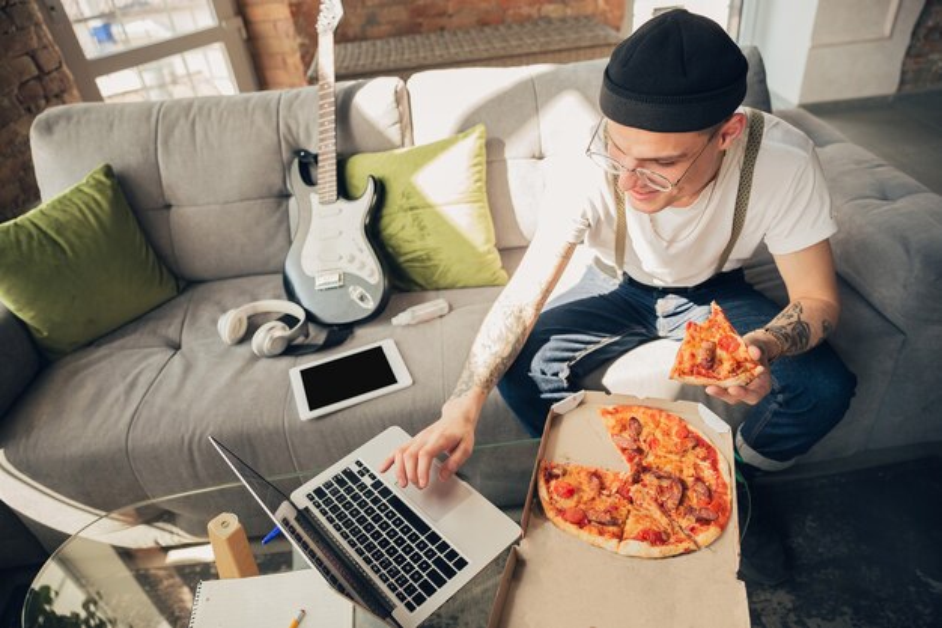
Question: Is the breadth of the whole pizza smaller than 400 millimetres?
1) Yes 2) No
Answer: 1

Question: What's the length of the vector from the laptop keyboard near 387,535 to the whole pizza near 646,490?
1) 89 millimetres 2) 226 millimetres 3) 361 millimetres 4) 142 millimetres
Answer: 3

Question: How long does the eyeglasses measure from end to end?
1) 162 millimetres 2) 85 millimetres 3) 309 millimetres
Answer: 1

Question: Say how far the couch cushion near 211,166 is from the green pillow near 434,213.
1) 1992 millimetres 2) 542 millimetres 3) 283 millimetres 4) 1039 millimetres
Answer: 2

